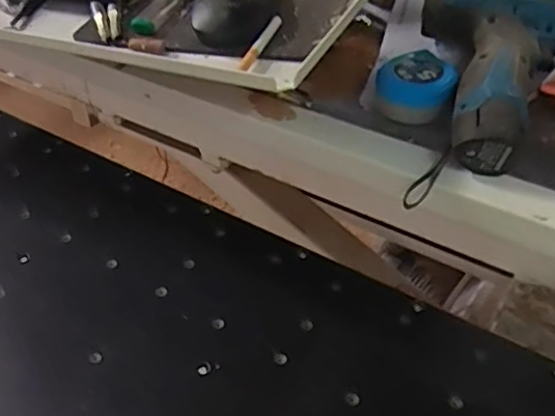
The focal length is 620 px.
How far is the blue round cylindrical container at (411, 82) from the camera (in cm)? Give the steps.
Edge pixels: (374, 83), (457, 83)
Actual size ≈ 7.4 cm
Size in the image = 457 − 374 = 83 px
Depth = focal length × actual size ÷ size in the image = 620 × 7.4 ÷ 83 = 55.3 cm
